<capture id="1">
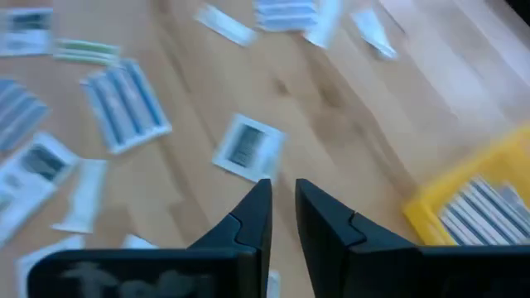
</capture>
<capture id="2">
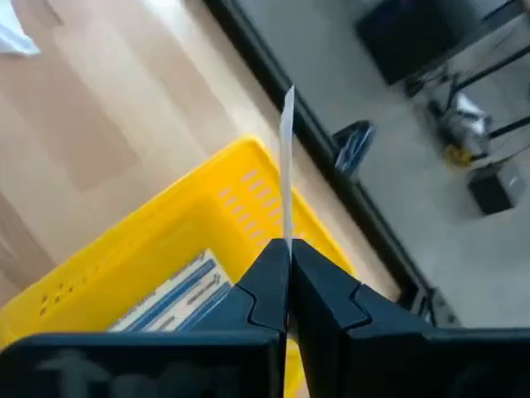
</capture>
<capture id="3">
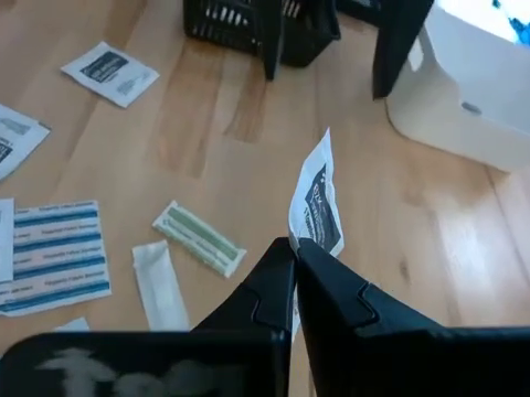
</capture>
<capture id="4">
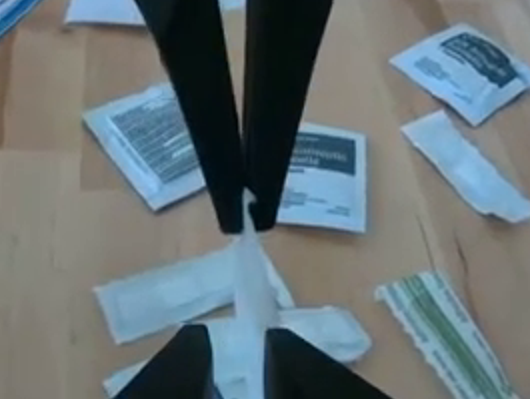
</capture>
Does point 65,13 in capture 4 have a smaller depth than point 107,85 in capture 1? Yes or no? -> no
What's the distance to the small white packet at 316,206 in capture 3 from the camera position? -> 125 millimetres
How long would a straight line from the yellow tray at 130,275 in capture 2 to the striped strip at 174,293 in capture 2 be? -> 27 millimetres
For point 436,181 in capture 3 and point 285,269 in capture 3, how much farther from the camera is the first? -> 277 millimetres
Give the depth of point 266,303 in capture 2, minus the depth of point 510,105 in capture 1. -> -194 millimetres
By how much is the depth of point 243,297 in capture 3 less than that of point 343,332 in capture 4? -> 145 millimetres
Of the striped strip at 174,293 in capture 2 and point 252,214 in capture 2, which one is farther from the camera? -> point 252,214 in capture 2
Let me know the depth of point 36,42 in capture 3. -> 278 millimetres
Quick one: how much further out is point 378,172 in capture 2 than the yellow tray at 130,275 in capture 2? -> 1825 millimetres
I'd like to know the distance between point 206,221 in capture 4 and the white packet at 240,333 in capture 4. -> 47 millimetres
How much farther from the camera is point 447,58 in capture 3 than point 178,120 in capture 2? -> 177 millimetres
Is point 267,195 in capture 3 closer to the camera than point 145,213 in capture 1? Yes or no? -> no
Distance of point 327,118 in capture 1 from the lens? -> 253 millimetres
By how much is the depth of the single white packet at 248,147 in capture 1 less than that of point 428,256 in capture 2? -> 1799 millimetres
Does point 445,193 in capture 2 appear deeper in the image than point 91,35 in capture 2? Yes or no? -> yes
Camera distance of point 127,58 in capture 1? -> 265 millimetres
